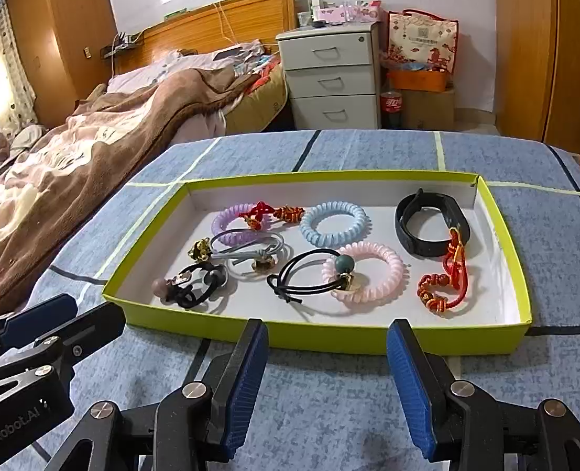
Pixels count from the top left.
Question: How far off is the spot at (92, 176) from whoever took this picture? (Unit: centimeters)
Answer: 62.8 centimeters.

Question: Compared with the spot at (135, 34), is the spot at (512, 331) farther from the camera? Return a boolean.
Answer: False

Question: Camera distance of the spot at (132, 369)? (Unit: centimeters)
Answer: 19.1 centimeters.

